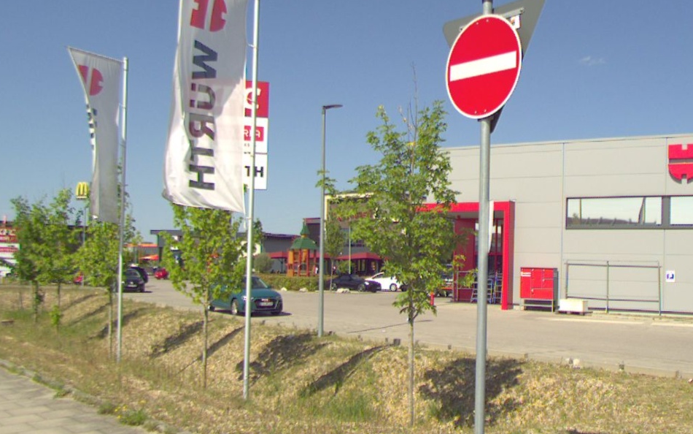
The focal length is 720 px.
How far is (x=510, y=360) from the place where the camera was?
13969mm

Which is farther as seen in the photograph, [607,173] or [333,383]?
[607,173]

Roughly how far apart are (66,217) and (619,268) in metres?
21.3

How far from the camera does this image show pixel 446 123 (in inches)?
432

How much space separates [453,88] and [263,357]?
15.0 metres

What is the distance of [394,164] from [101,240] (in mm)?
13292

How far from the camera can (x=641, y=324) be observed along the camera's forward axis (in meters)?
22.2

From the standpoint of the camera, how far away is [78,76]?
17.8m

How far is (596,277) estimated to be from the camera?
27.6m

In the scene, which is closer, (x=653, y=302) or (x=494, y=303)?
(x=653, y=302)

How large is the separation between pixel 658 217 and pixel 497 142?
727cm

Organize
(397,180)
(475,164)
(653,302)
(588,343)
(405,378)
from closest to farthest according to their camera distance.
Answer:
(397,180) < (405,378) < (588,343) < (653,302) < (475,164)

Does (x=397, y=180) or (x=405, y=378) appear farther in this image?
(x=405, y=378)

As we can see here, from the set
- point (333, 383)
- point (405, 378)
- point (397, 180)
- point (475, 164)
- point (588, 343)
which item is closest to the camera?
point (397, 180)

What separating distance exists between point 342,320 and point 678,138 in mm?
14115

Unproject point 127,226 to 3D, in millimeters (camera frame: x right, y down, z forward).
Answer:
(-6487, 299, 22465)

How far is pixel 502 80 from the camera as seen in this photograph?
14.0ft

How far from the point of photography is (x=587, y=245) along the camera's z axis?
27.8m

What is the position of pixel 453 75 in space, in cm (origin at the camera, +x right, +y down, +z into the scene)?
(68, -86, 458)

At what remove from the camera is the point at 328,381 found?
15.7m

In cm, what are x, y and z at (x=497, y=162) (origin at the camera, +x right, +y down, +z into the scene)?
(640, -221, 3013)

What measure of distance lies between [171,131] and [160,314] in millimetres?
16946

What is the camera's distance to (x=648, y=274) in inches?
1041
